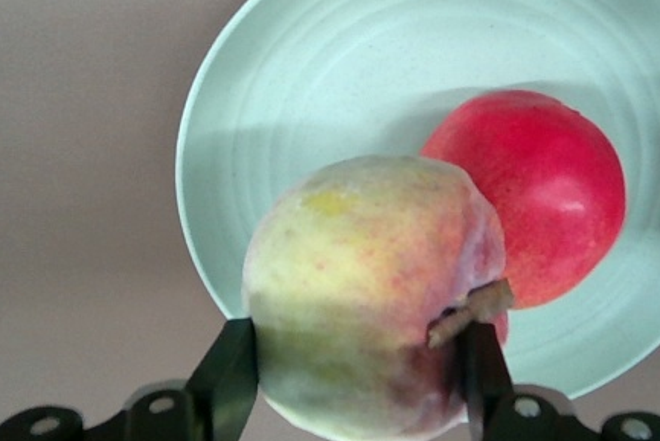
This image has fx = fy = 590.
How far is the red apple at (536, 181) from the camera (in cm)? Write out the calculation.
True size ≈ 7.1 cm
Opposite edges: (483, 93), (590, 271)
Size in the image = √((590 - 483)² + (271 - 93)²) = 208 px
Depth = focal length · true size / size in the image = 590 · 7.1 / 208 = 20.1 cm
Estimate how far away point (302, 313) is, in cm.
14.0
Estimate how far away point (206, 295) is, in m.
0.29
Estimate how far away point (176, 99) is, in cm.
25.2
